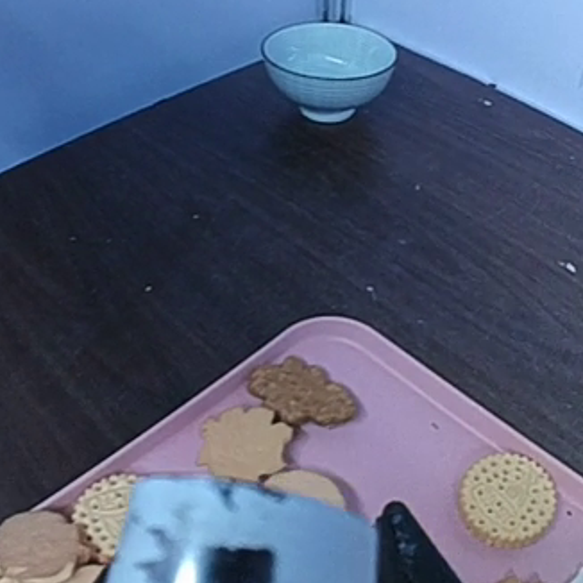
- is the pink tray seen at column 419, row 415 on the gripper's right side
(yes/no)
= Yes
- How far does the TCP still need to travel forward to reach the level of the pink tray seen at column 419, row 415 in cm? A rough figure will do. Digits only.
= 16
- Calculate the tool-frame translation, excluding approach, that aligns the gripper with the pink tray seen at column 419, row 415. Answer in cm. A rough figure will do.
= right: 8, down: 13
